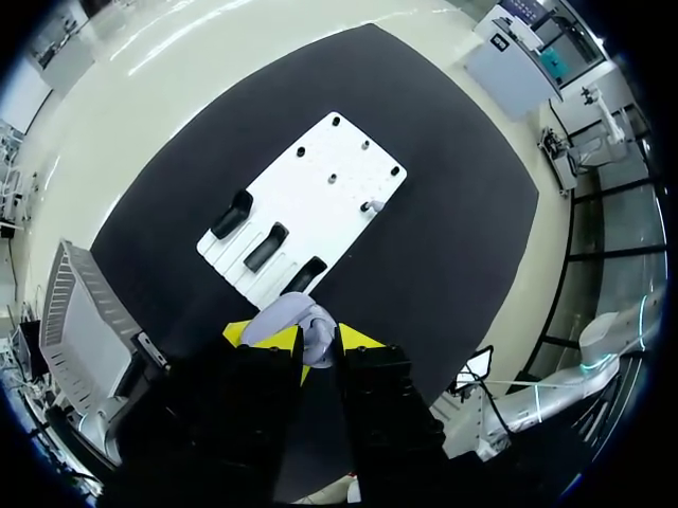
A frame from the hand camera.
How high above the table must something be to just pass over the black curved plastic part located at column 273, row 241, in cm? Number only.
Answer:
3.9
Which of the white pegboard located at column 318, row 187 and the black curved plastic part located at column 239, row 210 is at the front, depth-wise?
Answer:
black curved plastic part
